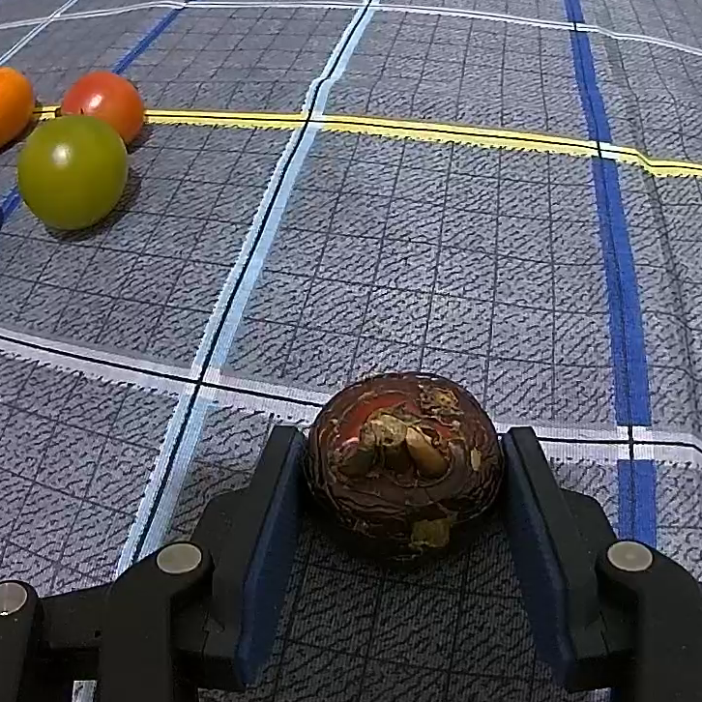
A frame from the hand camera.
**how wide would u say the dark brown mottled round fruit is
Report lengths in mm.**
36

**From where this photo was taken, how far away is the dark brown mottled round fruit, in mm?**
100

